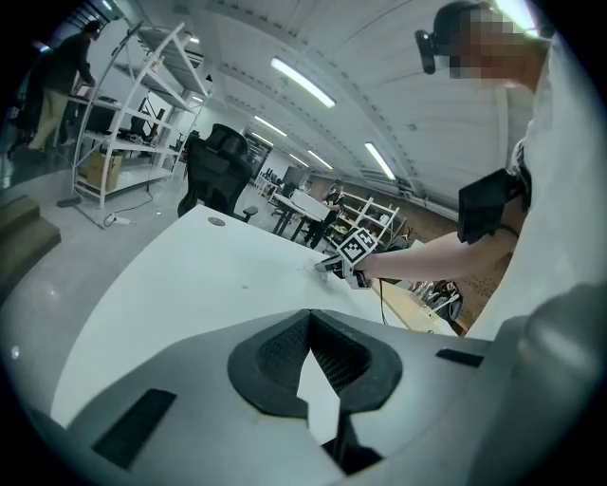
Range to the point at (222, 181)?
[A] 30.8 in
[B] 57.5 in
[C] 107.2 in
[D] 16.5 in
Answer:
[A]
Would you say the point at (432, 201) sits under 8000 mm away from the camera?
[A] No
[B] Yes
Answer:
[B]
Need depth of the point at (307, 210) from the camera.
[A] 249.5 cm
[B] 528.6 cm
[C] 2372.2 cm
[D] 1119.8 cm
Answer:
[A]
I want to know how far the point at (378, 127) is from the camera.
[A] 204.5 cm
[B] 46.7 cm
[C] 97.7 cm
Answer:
[A]
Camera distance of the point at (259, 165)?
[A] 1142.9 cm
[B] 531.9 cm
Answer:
[B]
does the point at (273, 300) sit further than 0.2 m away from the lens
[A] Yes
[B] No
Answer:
[A]
